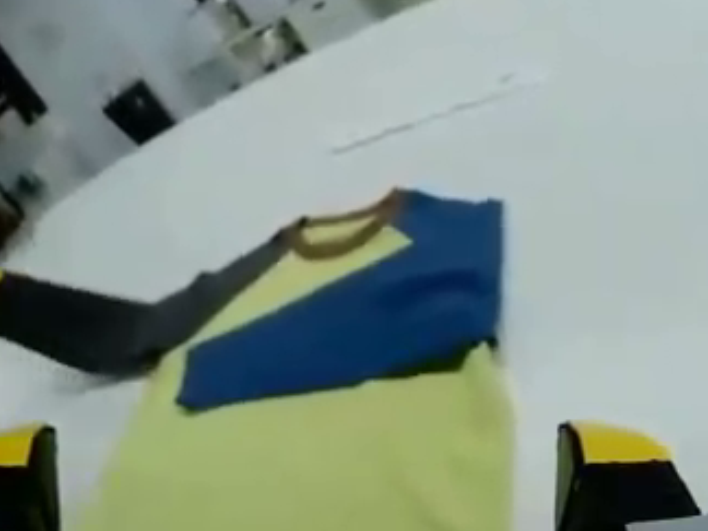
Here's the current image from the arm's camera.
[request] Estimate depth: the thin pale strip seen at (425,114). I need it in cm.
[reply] 57.3 centimetres
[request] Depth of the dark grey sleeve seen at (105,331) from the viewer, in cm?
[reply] 50.0 centimetres
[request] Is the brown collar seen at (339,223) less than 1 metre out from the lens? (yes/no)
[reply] Yes
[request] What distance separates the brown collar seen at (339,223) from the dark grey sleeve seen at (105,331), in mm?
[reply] 309 millimetres
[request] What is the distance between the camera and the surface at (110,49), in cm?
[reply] 247.1 centimetres
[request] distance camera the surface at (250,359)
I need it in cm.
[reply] 40.3 centimetres
